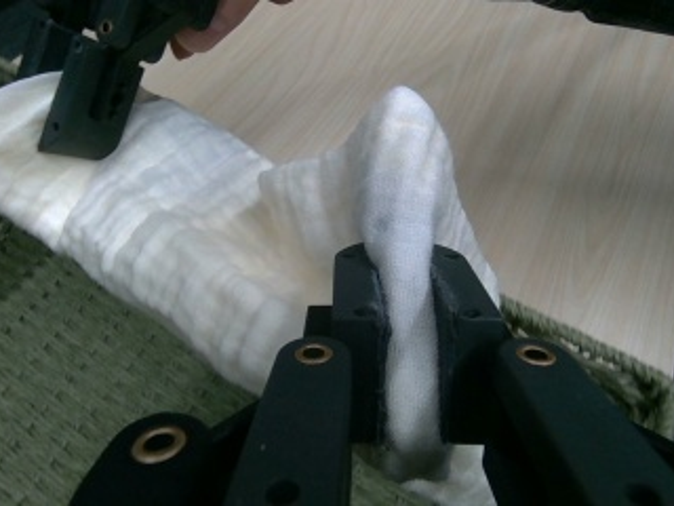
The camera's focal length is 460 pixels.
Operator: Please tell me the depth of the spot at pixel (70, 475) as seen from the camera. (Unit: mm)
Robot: ~259 mm.
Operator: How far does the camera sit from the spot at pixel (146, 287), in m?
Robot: ~0.145 m.
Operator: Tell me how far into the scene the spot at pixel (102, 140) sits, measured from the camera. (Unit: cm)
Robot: ~16.9 cm.
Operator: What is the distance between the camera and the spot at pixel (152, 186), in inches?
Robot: ~6.6 in.
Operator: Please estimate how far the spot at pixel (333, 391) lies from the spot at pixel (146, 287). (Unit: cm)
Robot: ~10.2 cm.
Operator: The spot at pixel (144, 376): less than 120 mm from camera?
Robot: No.
